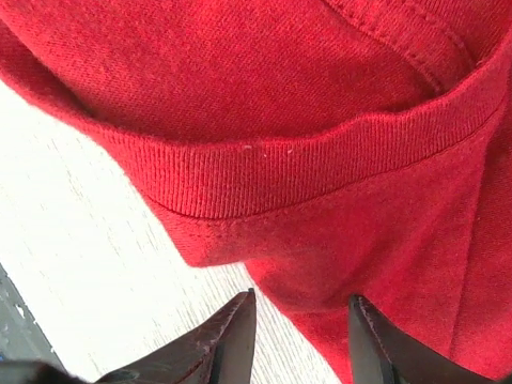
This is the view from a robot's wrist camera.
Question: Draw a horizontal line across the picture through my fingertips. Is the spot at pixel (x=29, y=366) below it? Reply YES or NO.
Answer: YES

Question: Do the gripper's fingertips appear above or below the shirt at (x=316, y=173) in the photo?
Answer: below

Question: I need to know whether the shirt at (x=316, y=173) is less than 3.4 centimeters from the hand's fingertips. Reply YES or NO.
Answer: NO

